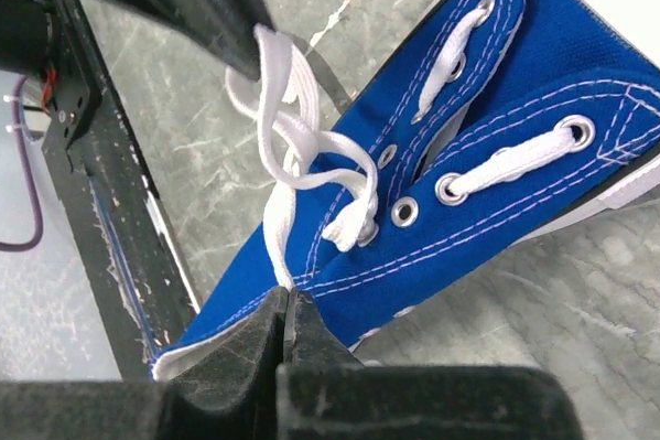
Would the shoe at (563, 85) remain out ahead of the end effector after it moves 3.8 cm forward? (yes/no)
No.
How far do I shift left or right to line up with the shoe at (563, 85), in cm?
right by 6.9
